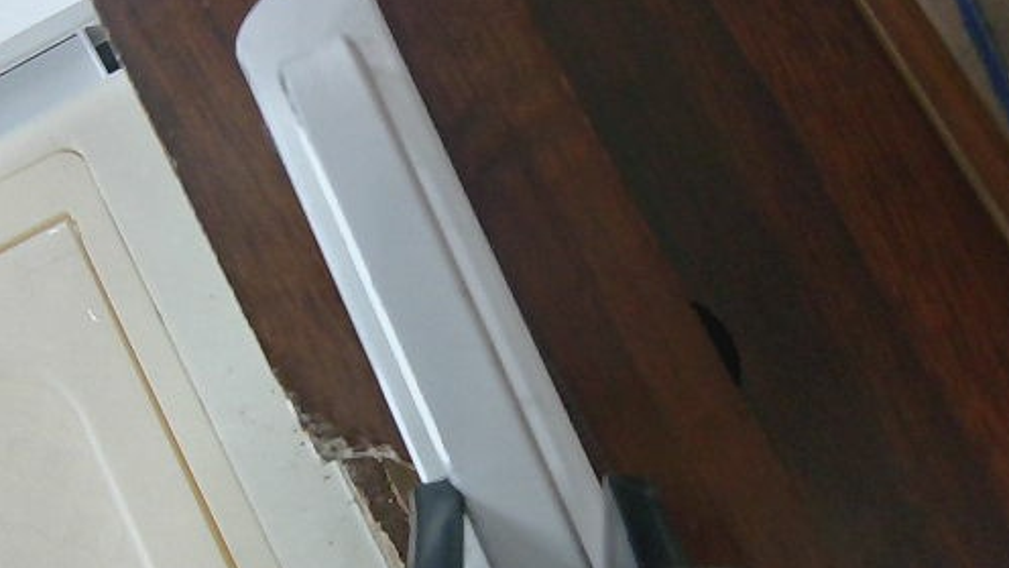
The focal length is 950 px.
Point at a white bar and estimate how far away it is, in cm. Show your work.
Pixel: (475, 402)
Edges: (391, 409), (534, 346)
Size in the image = sqrt((534 - 391)^2 + (409 - 346)^2) = 156 px
True size: about 2.6 cm
Depth = focal length * true size / size in the image = 950 * 2.6 / 156 = 15.8 cm
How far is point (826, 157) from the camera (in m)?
0.264
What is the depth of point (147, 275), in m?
0.283
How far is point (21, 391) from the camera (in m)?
0.282
